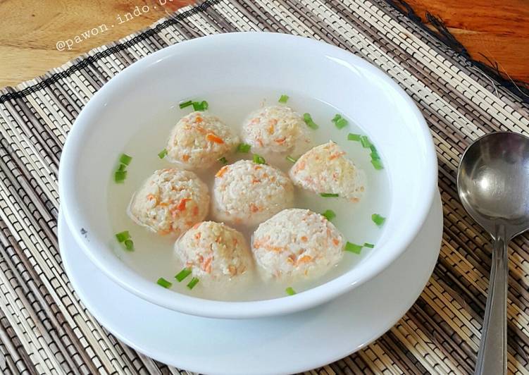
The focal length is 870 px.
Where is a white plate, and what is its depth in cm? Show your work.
Position in the image: (258, 335)
Opposite edges: (103, 323), (416, 298)
Size in the image = √((416 - 103)² + (323 - 298)²) = 314 px
Actual size ≈ 14.1 cm
Depth = focal length · actual size / size in the image = 870 · 14.1 / 314 = 39.1 cm
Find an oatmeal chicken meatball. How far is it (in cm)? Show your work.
Position in the image: (296, 245)
Opposite edges: (251, 249), (343, 241)
Size in the image = √((343 - 251)² + (249 - 241)²) = 92 px
Actual size ≈ 4.3 cm
Depth = focal length · actual size / size in the image = 870 · 4.3 / 92 = 40.7 cm
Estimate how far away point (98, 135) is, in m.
0.429
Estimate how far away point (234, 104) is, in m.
0.491
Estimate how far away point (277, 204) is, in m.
0.430
